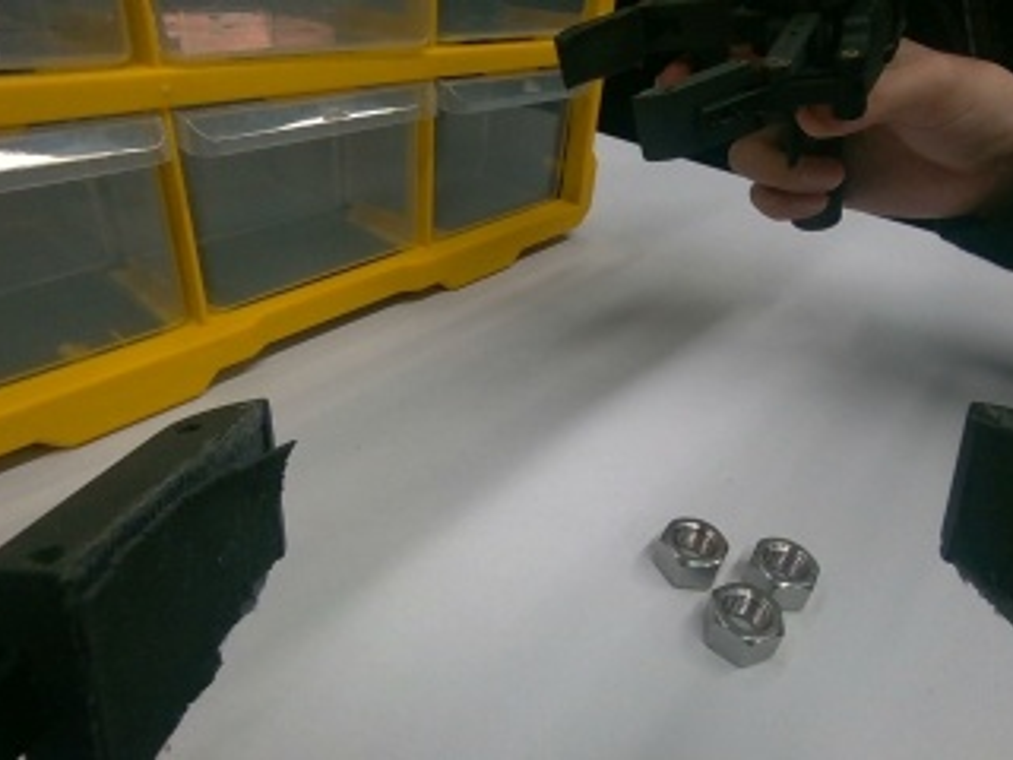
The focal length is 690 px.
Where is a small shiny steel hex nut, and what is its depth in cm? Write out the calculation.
Position in the image: (780, 571)
Opposite edges: (766, 592), (800, 550)
Span in pixels = sqrt((800 - 766)^2 + (592 - 550)^2) = 54 px
Actual span: about 1.8 cm
Depth = focal length * actual span / span in pixels = 690 * 1.8 / 54 = 23.0 cm
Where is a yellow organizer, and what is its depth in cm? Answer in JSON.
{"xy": [77, 147], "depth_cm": 20.6}
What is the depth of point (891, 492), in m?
0.28
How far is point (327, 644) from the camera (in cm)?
19.3
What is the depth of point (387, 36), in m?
0.28
